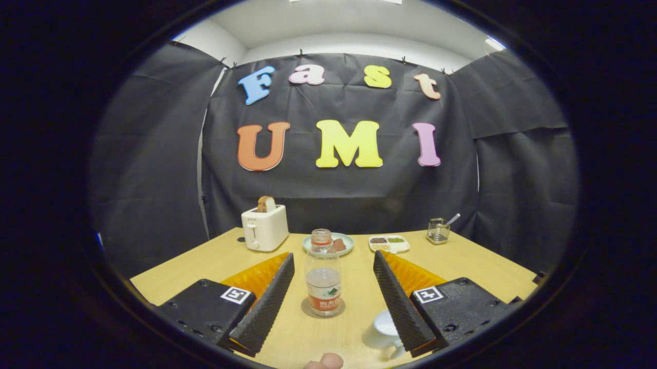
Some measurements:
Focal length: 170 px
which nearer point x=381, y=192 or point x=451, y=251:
point x=451, y=251
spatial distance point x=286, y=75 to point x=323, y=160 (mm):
723
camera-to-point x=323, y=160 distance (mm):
815
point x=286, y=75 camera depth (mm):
801
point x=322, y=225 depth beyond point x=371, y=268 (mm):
371
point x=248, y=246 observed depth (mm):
523
